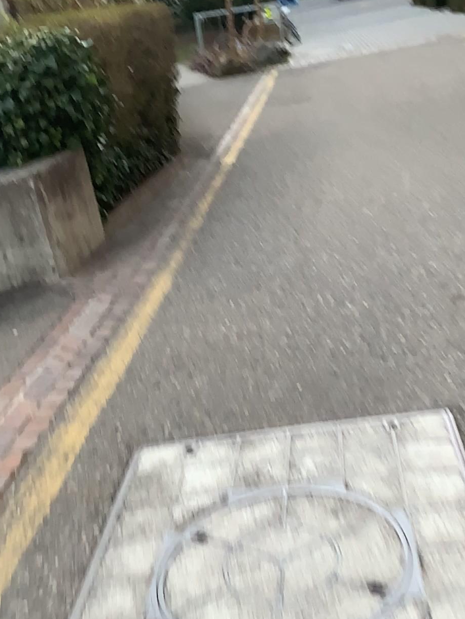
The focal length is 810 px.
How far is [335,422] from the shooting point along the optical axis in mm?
2758

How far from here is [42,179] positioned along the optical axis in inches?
196

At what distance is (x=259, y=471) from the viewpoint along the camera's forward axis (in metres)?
2.53

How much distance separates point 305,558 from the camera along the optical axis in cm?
209

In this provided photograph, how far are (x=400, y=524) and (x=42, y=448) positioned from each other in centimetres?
143

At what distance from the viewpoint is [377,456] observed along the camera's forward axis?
2494mm

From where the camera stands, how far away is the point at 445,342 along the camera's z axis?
322cm

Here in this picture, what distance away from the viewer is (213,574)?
6.89ft

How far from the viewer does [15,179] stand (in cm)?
486

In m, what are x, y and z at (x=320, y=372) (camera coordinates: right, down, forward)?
(0.35, 0.25, 3.18)

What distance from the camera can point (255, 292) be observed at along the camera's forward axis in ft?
13.8

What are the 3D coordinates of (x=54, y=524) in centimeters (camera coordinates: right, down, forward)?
(-55, 66, 249)

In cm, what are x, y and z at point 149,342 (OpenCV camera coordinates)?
(-40, 16, 387)
